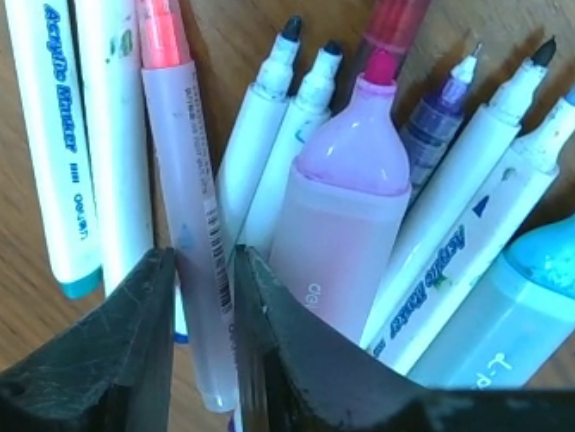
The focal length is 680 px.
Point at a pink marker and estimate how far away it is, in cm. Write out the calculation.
Pixel: (345, 202)
Opposite edges: (291, 169), (404, 209)
Size in pixels = sqrt((404 - 291)^2 + (209 - 169)^2) = 120 px
True size ≈ 2.3 cm
Distance = focal length * true size / size in pixels = 680 * 2.3 / 120 = 13.0 cm
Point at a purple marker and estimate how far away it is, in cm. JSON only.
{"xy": [432, 124], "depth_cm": 13.7}
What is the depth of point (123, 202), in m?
0.15
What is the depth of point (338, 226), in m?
0.13
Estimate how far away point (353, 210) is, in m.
0.13
